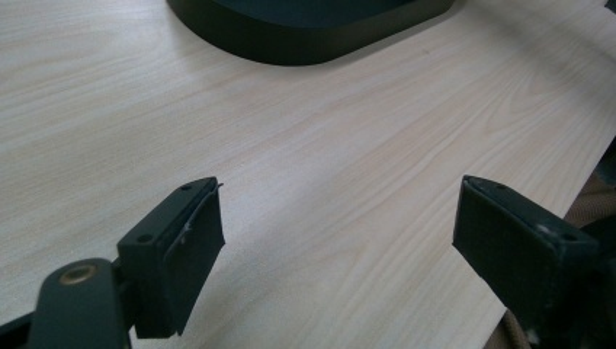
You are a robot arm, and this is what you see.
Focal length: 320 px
3D dist point (69,118) to point (18,146): 2 cm
nearest to cam (point (458,127)|point (278,140)): Point (278,140)
point (372,18) depth from viewpoint: 21 cm
nearer to lens (point (577,239) / point (69,118)): Point (577,239)
point (161,185) z-depth: 15 cm
Distance (point (161,185), point (577,239)): 15 cm
Euclidean point (372,18)–point (458,127): 10 cm
camera depth of point (18,146): 14 cm
